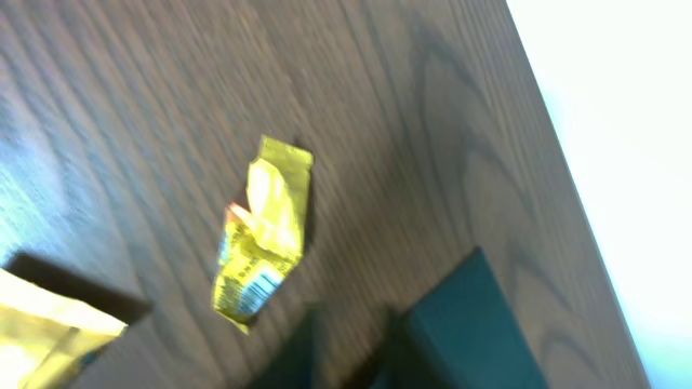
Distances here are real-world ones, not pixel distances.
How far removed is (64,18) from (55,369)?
16.9 cm

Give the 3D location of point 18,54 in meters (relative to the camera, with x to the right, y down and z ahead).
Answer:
(-0.160, -0.068, 0.169)

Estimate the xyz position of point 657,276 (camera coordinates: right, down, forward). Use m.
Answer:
(0.292, 0.077, 0.328)

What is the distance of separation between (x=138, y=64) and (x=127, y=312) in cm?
13.6

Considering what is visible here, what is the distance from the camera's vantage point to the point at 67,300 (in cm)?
16.5

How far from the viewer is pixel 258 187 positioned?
0.191 meters

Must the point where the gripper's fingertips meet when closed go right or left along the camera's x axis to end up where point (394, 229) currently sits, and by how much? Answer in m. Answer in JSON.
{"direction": "right", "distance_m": 0.034}

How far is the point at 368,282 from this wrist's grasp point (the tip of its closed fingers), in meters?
0.157

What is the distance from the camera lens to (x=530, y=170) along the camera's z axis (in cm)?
31.5

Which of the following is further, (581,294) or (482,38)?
(581,294)

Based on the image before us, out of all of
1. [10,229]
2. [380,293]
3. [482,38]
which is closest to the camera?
[10,229]

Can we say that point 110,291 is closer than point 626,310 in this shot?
Yes

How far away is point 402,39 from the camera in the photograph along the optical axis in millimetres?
257

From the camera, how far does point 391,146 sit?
0.255 meters

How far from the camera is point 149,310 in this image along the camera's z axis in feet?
0.637

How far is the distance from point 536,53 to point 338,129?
208 millimetres

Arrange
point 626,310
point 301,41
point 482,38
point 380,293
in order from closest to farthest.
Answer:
1. point 301,41
2. point 380,293
3. point 482,38
4. point 626,310

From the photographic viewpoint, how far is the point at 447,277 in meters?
0.278

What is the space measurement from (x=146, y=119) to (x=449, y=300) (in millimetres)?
245

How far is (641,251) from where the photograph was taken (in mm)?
329

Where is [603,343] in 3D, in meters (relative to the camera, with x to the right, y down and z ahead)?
(0.271, 0.157, 0.368)

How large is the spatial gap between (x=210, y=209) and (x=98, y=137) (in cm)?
6.7

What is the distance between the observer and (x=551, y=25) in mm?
293

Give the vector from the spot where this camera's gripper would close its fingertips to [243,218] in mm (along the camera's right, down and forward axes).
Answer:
(-59, -20, 105)

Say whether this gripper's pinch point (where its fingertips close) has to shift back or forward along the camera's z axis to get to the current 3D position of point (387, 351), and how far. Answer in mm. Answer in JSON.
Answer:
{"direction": "back", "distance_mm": 30}

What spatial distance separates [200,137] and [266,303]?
108 mm

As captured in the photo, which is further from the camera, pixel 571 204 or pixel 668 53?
pixel 571 204
